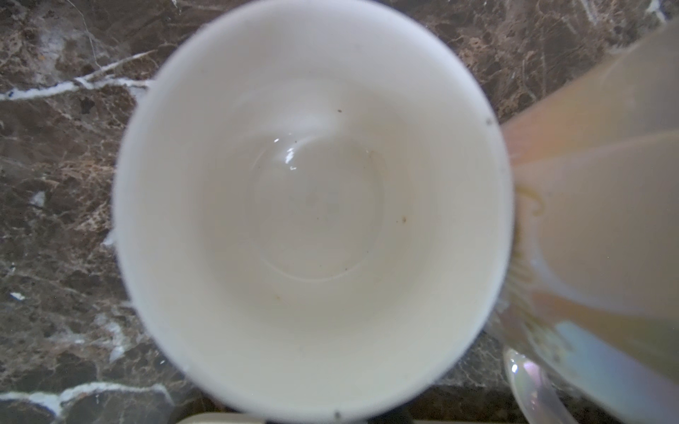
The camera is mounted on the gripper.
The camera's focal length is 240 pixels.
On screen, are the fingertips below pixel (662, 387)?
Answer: No
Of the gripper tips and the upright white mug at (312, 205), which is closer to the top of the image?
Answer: The upright white mug at (312, 205)
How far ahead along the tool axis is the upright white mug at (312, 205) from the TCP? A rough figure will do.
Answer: Approximately 39 mm
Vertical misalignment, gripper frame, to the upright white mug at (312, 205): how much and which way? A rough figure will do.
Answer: Up: 39 mm
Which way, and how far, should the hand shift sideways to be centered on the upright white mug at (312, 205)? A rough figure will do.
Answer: Left: 11 mm
